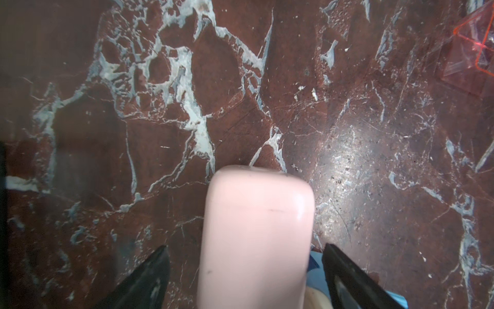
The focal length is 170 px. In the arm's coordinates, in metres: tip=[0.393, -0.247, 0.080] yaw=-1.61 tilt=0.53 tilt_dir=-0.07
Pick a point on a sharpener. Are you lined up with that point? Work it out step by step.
Sharpener: at (256, 235)
Going straight down, the gripper lands at: (246, 251)
Gap right in the image ≈ 0.003 m
Gap up in the image ≈ 0.015 m
Image right, in the arm's axes = (cos(yaw), sin(yaw)) = (cos(-1.61), sin(-1.61)) = (-0.039, -0.999)
Image up, in the arm's axes = (-sin(yaw), cos(yaw)) = (0.999, -0.039)
Move = gap right * image right + gap up * image up = 0.003 * (-0.039, -0.999) + 0.015 * (0.999, -0.039) = (0.015, -0.004) m
New position = tip + move = (0.393, -0.247) + (0.015, -0.004) = (0.408, -0.251) m
Distance to move = sqrt(0.015^2 + (-0.004)^2) = 0.016 m
Lined up (within 0.02 m)? 0.016 < 0.02, so yes
